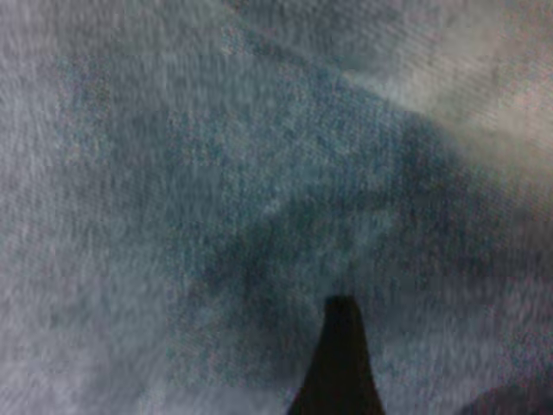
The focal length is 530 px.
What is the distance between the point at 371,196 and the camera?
121mm

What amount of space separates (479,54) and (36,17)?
97mm

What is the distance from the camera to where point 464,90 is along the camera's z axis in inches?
4.59

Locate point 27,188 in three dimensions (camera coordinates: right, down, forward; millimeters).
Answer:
(-59, -6, 124)

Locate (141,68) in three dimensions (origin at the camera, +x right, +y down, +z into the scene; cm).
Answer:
(-3.1, -3.2, 11.8)

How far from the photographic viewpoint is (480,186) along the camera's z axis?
0.120 meters

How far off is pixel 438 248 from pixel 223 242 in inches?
1.96

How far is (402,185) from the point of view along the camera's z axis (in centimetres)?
12.0

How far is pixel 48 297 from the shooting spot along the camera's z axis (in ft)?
0.419

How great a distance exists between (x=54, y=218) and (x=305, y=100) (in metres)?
0.064

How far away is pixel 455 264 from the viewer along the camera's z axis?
12.3 cm

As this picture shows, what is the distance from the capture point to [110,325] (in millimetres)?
128

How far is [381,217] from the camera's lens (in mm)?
122

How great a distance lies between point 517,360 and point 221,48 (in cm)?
9.9

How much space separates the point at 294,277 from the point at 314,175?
0.082ft

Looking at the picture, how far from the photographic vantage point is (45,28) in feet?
0.389

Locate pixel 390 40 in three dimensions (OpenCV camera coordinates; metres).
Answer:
(0.023, -0.038, 0.115)

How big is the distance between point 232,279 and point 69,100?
0.055m
